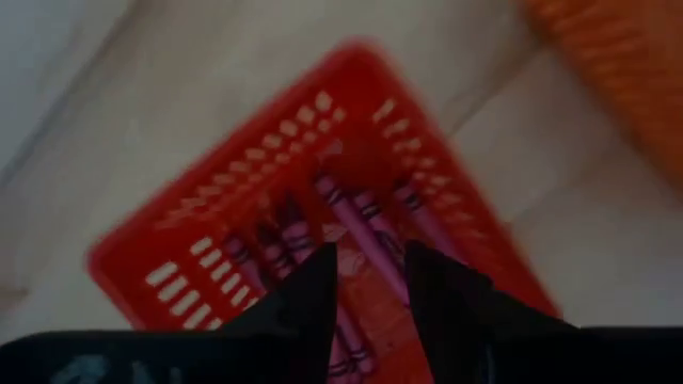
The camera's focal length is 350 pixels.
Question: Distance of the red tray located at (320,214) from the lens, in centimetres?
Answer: ~15.3 cm

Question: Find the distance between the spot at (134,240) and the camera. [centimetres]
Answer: ~11.0 cm

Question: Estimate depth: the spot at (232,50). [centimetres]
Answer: ~14.8 cm

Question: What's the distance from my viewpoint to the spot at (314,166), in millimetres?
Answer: ~148 mm

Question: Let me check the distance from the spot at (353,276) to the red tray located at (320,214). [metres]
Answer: ~0.033 m

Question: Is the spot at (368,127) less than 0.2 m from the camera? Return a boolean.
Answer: true

